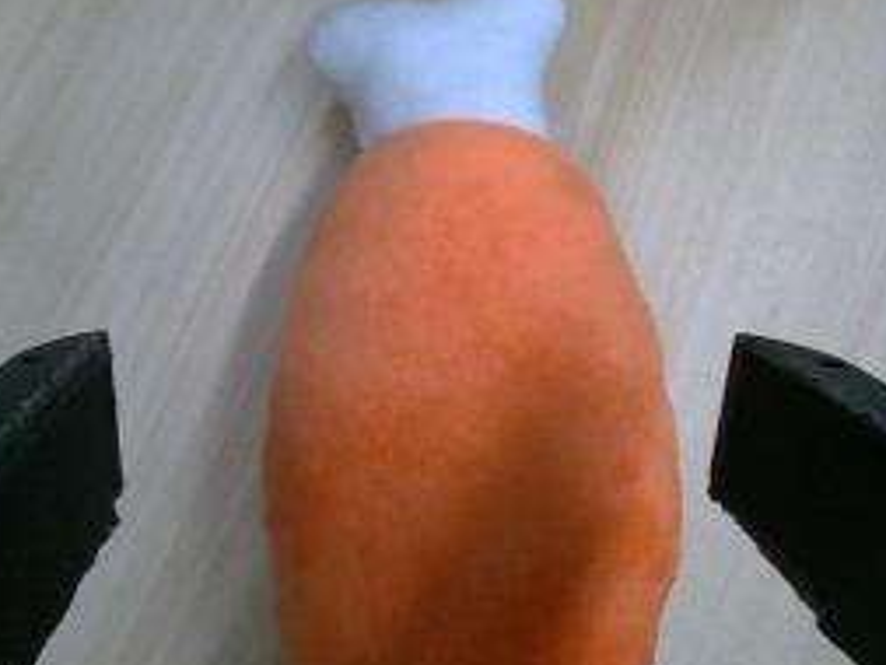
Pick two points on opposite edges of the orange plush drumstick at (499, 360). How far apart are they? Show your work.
Actual size ≈ 6.9 cm
Edge pixels: (278, 360), (663, 360)
Size in the image = 663 - 278 = 385 px
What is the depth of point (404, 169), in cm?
14.0
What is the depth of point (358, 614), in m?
0.12
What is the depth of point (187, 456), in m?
0.17
